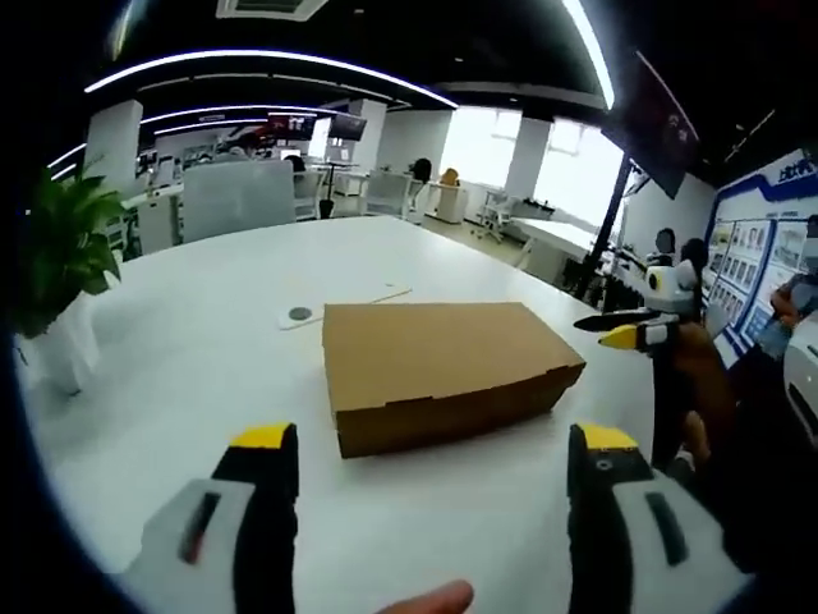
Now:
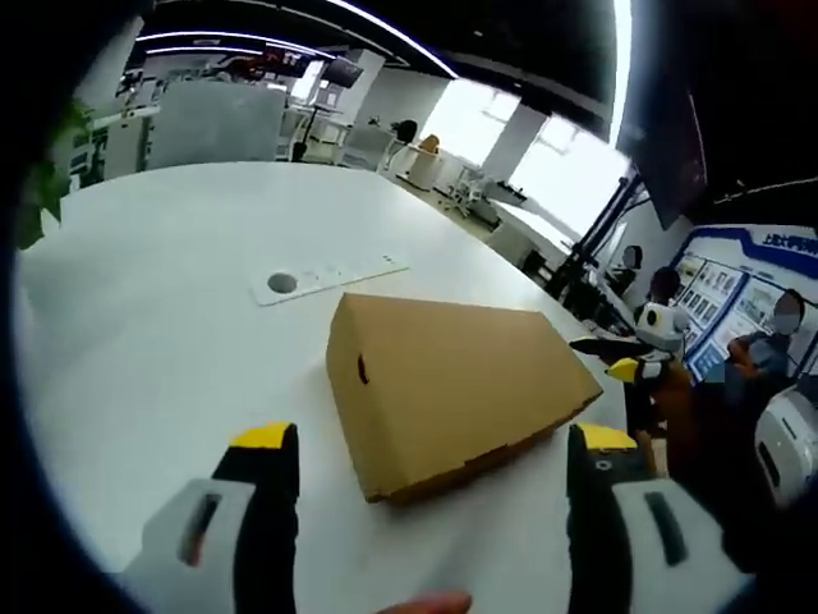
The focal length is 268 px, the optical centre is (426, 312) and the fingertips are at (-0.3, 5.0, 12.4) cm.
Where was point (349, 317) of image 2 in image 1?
[329, 324]
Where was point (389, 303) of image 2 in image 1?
[367, 309]
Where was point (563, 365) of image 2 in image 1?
[538, 339]
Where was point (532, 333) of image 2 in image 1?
[508, 317]
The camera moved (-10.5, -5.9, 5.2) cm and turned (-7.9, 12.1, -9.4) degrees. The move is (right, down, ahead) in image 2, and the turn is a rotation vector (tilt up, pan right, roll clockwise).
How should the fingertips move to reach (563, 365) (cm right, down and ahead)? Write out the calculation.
Same point in image 1: (538, 339)
Lens distortion: too large to triangulate
Depth ≈ 29.6 cm
Right of the camera ≈ 16.8 cm
Down from the camera ≈ 6.5 cm
Offset = (right, down, depth) - fingertips = (16.8, 6.5, 29.6) - (-0.3, 5.0, 12.4) = (17.1, 1.5, 17.2) cm
Between the fingers? no
